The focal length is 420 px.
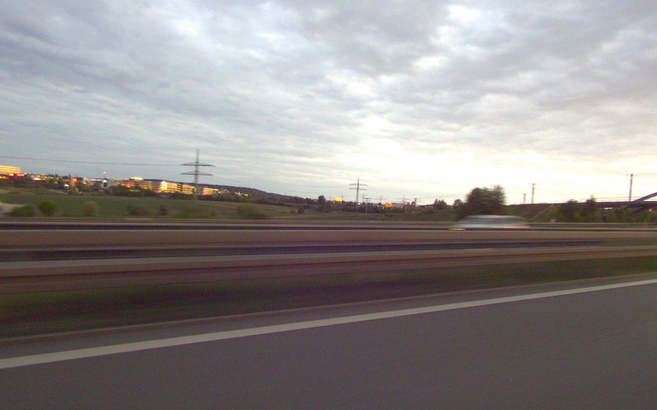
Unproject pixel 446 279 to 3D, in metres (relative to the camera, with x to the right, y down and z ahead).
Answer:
(2.52, 1.54, 8.79)

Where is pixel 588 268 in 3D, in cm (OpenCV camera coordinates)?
(756, 176, 1197)

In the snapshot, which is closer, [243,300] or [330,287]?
[243,300]

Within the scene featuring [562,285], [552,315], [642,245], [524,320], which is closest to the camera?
[524,320]

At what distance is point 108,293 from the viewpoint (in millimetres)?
5996

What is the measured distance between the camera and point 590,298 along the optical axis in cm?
818

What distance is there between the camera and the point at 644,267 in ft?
43.5

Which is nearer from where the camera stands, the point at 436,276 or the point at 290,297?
the point at 290,297

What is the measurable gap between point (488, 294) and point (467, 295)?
1.84ft

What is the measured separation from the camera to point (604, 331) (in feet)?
18.7

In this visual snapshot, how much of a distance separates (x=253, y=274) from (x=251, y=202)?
141 ft

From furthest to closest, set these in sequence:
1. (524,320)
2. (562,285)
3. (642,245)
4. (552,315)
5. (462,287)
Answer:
(642,245) > (562,285) > (462,287) > (552,315) > (524,320)

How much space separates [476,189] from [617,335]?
2700 inches

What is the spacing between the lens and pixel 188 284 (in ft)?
20.2

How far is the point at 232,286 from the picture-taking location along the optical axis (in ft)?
23.0

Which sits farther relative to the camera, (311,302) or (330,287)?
(330,287)

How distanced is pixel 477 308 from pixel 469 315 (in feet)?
2.08

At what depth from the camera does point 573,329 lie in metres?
5.82

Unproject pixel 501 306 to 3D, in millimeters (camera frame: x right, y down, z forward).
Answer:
(3062, 1718, 7266)

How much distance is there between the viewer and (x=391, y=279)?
845 cm

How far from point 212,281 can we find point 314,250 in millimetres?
4666

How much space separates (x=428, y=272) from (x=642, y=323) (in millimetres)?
3838

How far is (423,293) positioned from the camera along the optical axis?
788 centimetres
